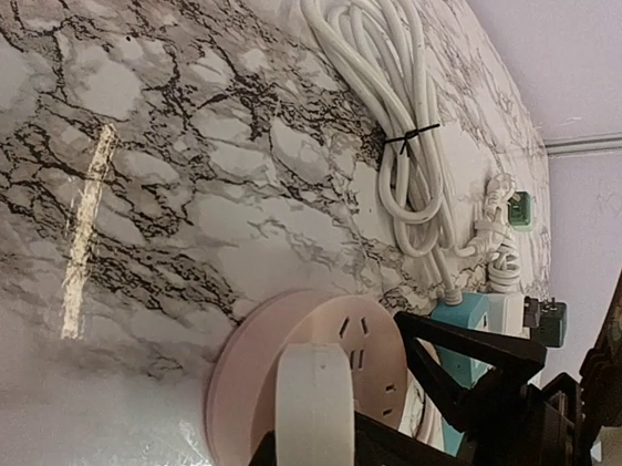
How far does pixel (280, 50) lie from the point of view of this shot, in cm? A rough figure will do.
Approximately 17 cm.
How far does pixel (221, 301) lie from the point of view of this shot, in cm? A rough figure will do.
Approximately 14 cm.
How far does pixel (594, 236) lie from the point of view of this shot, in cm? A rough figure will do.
Approximately 65 cm.
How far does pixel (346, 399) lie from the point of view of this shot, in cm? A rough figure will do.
Approximately 7 cm.
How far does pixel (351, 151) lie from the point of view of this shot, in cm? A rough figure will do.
Approximately 20 cm.
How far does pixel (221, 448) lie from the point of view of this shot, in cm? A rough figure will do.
Approximately 12 cm.
